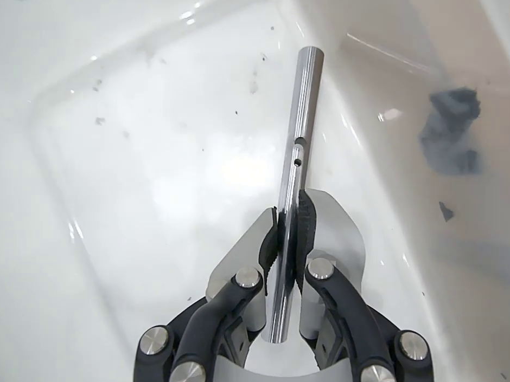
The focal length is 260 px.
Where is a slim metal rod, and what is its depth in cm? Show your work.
Location: (310, 64)
Opposite edges: (273, 342), (311, 46)
Apparent size = √((311 − 273)² + (342 − 46)²) = 298 px
Real size ≈ 15.5 cm
Depth = focal length × real size ÷ apparent size = 260 × 15.5 ÷ 298 = 13.5 cm
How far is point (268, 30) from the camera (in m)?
0.14
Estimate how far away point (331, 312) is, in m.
0.07
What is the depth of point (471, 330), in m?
0.12
